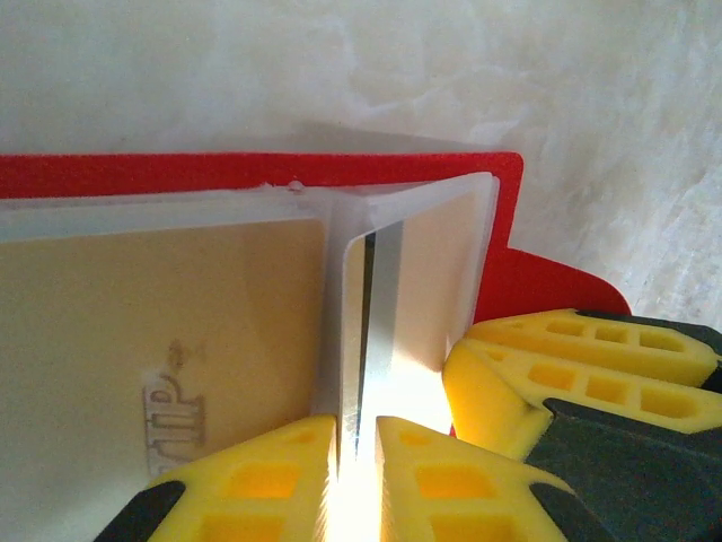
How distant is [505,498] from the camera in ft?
0.198

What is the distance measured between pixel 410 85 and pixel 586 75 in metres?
0.077

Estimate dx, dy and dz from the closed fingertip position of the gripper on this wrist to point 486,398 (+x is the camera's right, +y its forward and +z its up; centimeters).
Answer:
(3.2, 1.5, 0.4)

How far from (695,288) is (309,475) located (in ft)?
1.226

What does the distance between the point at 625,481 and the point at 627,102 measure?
13.6 cm

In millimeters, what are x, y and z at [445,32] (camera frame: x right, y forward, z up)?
(20, 97, 53)

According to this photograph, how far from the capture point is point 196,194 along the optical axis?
6.9cm

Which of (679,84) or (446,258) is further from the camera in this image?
(679,84)

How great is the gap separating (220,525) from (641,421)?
0.082 meters

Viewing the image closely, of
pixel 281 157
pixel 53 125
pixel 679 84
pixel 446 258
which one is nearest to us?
pixel 53 125

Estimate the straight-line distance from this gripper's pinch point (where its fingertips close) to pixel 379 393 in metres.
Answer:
0.013

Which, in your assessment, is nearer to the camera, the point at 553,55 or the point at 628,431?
the point at 628,431

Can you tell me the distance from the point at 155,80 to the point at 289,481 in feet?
0.215

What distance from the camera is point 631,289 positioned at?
236 millimetres

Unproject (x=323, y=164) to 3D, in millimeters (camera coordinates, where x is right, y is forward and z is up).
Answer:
(-6, 86, 21)

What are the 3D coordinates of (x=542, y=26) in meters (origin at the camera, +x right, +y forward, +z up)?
(0.050, 0.117, 0.066)

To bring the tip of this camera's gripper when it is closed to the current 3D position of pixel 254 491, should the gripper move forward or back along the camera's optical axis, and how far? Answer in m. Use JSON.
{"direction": "back", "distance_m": 0.021}

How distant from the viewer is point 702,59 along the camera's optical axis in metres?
0.191

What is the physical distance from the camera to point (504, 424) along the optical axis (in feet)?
0.332

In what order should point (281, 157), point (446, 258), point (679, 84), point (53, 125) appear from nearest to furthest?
point (53, 125), point (281, 157), point (446, 258), point (679, 84)

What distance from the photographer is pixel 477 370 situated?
0.113 metres

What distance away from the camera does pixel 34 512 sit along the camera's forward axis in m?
0.064

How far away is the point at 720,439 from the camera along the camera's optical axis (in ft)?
0.273

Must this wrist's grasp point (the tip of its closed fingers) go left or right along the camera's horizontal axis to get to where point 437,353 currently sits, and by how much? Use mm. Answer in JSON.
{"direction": "right", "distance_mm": 22}

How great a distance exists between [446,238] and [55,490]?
8.8 cm

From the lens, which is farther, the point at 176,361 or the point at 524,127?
the point at 524,127

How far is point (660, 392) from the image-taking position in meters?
0.099
